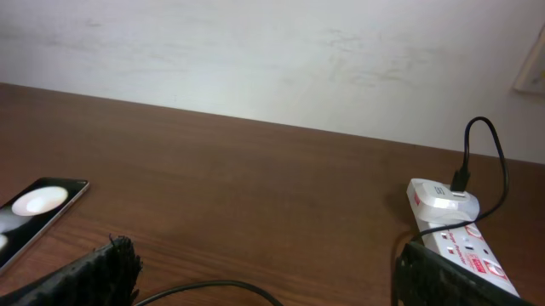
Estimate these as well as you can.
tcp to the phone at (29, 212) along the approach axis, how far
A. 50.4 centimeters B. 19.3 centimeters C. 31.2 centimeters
B
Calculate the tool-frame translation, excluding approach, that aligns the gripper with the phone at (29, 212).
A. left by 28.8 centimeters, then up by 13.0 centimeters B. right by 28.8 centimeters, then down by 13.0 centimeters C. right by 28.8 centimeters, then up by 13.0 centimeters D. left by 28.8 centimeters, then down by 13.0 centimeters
D
